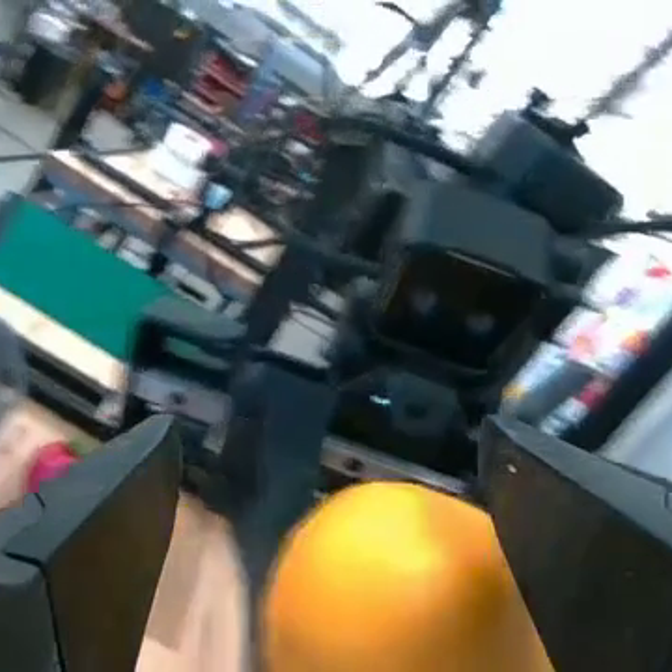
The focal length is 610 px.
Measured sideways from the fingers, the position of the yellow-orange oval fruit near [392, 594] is 0.3 inches to the right.
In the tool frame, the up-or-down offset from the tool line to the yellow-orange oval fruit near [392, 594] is 0.5 inches down.
